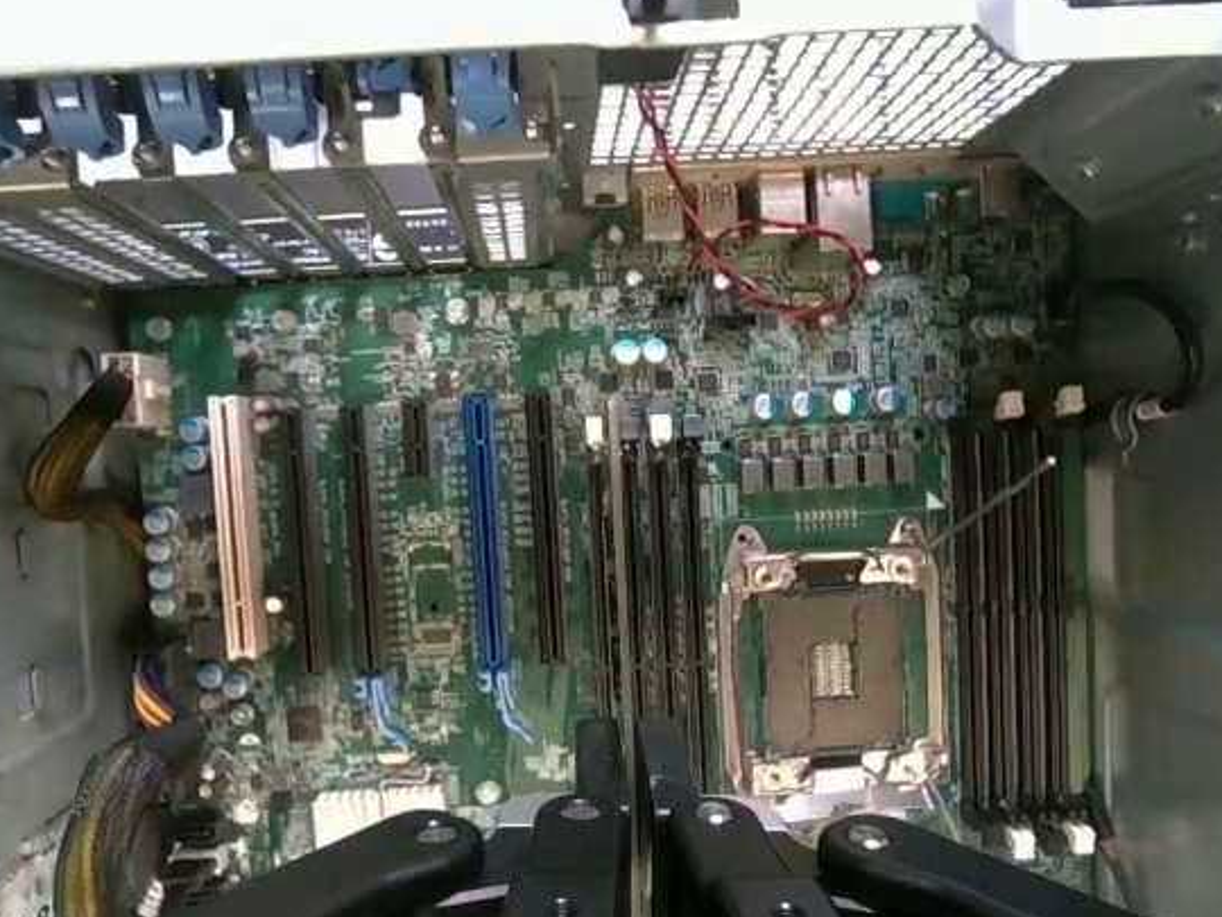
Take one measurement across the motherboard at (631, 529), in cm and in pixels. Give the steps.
Physical size ~ 31.8 cm
Opposite edges: (147, 548), (1077, 513)
Size in pixels = sqrt((1077 - 147)**2 + (548 - 513)**2) = 931 px
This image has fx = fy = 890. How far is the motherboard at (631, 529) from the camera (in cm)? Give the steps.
Depth = focal length * physical size / size in pixels = 890 * 31.8 / 931 = 30.4 cm
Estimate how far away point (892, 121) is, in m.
0.238
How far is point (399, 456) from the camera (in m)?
0.304
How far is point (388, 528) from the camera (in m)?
0.305
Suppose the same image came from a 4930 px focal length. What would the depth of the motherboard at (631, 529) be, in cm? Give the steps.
Depth = focal length * physical size / size in pixels = 4930 * 31.8 / 931 = 168.4 cm
